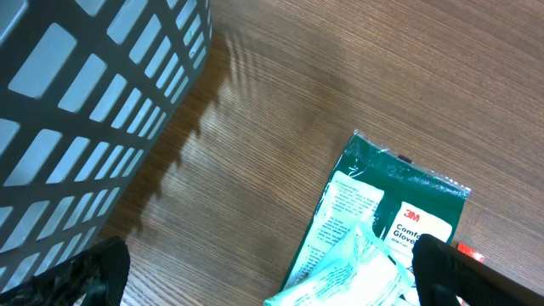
Operator: How much do I need to move up or down, in my own frame, to center the gripper on the grey lattice basket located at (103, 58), in millimeters? Format: JSON Count down as positive.
Robot: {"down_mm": -57}
Operator: The gripper needs to line up with the grey lattice basket; what side-to-side move does that take, in millimeters? Format: JSON Positive means right.
Robot: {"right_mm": -74}
Operator: What forward advance puts the fingertips level with the grey lattice basket, in millimeters? Format: JSON
Robot: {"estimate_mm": 55}
